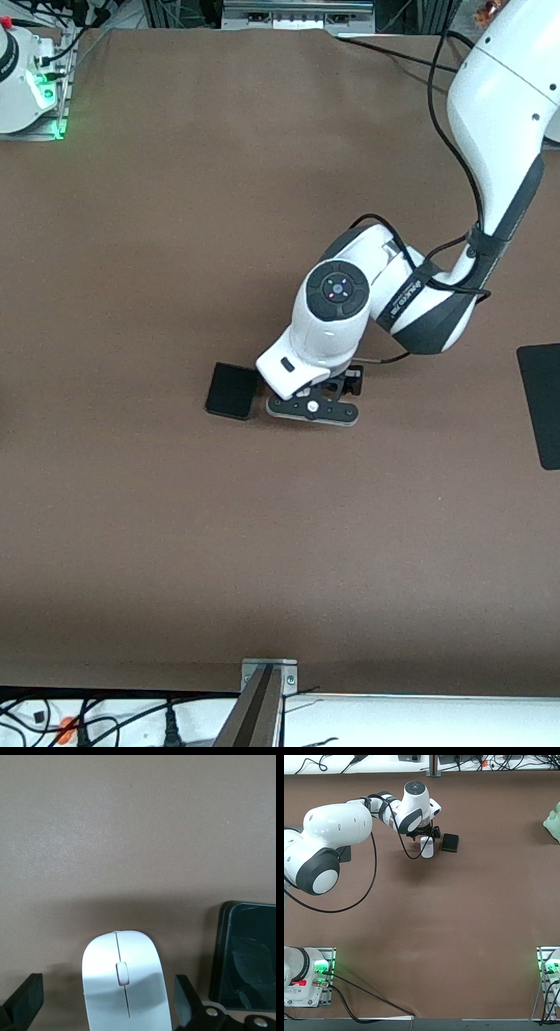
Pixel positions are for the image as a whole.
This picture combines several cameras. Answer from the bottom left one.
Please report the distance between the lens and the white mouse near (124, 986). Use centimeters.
15.4 cm
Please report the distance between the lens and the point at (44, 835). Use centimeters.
15.9 cm
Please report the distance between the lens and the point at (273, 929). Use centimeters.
17.7 cm
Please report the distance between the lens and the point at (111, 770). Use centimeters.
16.3 cm
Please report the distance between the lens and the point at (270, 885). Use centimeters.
18.6 cm
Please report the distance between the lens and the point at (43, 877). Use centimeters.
16.1 cm
